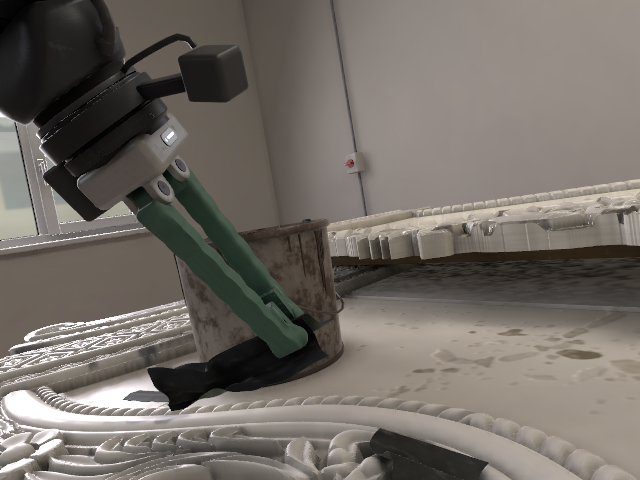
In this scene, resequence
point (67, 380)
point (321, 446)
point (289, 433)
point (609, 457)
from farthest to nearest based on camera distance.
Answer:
1. point (67, 380)
2. point (289, 433)
3. point (321, 446)
4. point (609, 457)

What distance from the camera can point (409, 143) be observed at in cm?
256.9

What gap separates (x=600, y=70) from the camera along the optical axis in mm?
1833

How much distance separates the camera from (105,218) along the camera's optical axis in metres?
2.805

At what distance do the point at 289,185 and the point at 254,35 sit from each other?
3.816 ft

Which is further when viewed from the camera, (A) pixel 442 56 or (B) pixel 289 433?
(A) pixel 442 56

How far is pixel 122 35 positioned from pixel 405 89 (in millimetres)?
1815

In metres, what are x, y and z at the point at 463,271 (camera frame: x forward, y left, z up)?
(0.968, -0.305, -0.067)

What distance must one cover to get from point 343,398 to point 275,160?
3.202m

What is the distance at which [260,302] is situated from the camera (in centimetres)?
29.4

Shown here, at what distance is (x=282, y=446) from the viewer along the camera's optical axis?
346 mm

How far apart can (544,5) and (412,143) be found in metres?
0.881

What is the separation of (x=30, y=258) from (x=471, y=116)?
244.5 cm

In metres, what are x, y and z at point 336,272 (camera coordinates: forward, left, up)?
(1.096, -0.040, -0.078)

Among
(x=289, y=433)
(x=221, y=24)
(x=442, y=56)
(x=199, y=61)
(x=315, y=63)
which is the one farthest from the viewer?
(x=221, y=24)

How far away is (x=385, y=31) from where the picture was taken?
2563mm

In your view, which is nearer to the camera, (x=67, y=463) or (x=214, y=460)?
(x=214, y=460)

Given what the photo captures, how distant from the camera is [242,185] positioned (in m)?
3.391

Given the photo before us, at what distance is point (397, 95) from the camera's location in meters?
2.575

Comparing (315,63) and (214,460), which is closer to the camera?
(214,460)

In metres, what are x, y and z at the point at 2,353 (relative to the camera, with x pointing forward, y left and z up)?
(2.372, 1.652, -0.590)

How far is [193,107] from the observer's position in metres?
3.169

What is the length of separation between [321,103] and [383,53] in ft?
1.904
